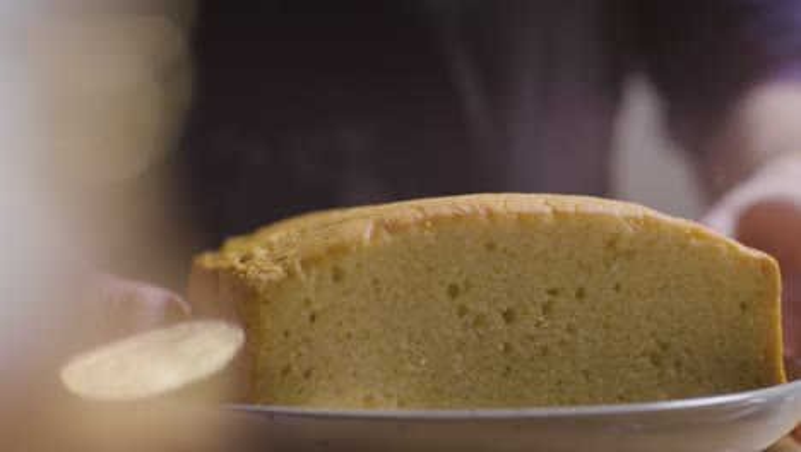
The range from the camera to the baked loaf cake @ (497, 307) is 46 cm.
